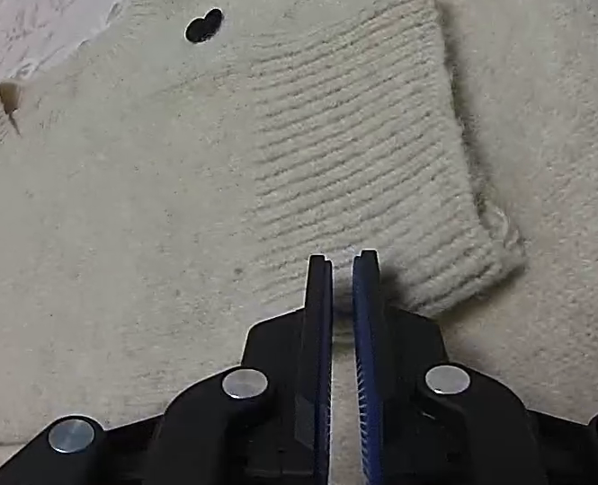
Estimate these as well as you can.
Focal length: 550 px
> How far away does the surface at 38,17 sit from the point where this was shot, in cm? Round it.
40
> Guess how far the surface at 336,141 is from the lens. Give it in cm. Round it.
15
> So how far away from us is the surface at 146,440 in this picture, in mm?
81
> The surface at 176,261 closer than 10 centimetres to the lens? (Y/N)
N
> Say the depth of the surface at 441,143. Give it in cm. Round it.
13
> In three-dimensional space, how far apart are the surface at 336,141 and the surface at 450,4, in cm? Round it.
5
